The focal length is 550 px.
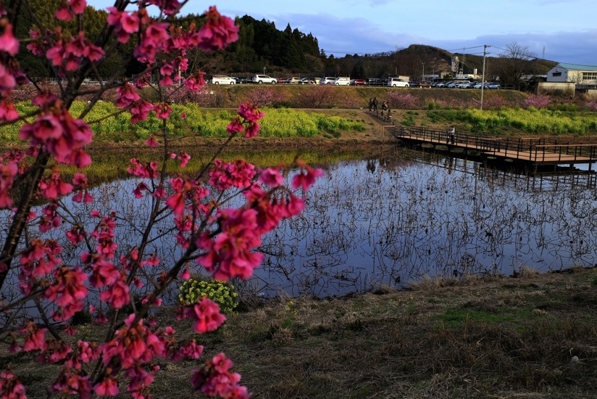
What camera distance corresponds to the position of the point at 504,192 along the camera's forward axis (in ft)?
61.4

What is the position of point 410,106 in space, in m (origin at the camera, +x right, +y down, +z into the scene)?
(10.36, -8.62, 50.78)

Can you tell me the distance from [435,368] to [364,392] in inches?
32.4

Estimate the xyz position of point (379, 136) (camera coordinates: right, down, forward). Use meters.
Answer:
(5.52, -4.28, 37.50)

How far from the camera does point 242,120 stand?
152 inches

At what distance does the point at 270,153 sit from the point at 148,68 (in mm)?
26621

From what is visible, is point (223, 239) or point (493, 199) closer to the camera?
point (223, 239)

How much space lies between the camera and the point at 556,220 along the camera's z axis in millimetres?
14911

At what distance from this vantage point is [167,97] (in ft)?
13.3

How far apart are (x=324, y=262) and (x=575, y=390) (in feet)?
23.6

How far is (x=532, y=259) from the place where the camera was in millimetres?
11945

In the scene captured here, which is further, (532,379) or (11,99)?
(532,379)

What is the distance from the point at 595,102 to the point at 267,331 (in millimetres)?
59045

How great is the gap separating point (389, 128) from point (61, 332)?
33.7 meters

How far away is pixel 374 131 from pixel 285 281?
2898 centimetres

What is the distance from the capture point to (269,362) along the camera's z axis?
247 inches

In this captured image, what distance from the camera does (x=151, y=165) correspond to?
4.02 meters

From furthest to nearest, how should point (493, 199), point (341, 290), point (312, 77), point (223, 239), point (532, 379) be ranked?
point (312, 77) > point (493, 199) > point (341, 290) > point (532, 379) > point (223, 239)

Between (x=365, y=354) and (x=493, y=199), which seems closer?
(x=365, y=354)

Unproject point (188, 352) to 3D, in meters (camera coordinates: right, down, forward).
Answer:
(-0.57, 0.79, 2.86)

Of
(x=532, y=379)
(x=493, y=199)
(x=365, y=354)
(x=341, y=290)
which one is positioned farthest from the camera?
(x=493, y=199)

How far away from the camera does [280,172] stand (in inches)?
85.2

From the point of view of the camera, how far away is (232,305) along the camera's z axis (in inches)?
344
